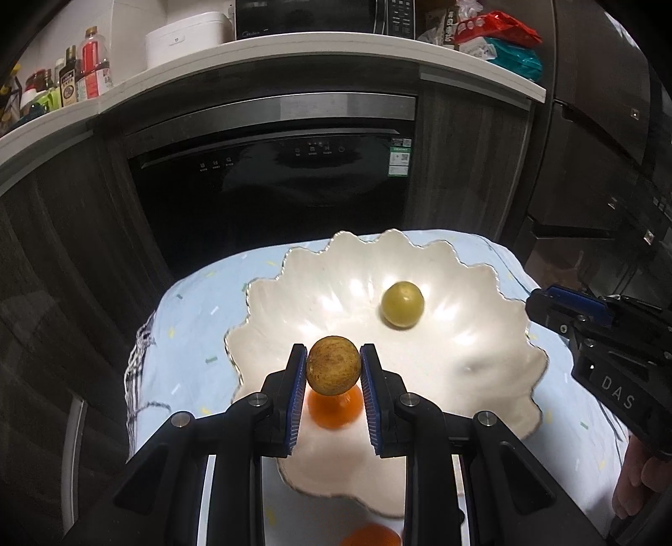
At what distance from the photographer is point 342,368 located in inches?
4.12

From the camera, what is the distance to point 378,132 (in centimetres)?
42.2

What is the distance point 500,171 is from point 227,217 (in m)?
0.65

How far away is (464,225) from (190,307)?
0.64m

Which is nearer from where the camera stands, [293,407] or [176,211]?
[293,407]

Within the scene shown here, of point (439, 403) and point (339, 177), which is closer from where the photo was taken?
point (439, 403)

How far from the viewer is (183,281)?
0.34m

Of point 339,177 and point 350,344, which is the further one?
point 339,177

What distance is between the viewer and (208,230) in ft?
1.69

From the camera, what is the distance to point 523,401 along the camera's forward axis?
0.15 meters

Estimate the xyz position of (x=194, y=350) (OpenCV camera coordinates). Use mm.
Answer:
(-156, 73, 254)

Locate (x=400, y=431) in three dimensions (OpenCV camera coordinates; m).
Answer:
(0.020, 0.043, 0.065)

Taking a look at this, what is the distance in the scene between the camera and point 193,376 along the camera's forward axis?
9.09 inches

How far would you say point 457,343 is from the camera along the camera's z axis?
0.831ft

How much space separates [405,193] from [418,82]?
0.25 meters

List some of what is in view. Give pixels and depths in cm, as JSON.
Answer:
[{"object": "brown fruit", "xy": [334, 364], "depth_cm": 10.5}]

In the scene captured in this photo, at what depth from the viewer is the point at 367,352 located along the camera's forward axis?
0.11m

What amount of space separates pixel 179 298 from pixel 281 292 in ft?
0.55
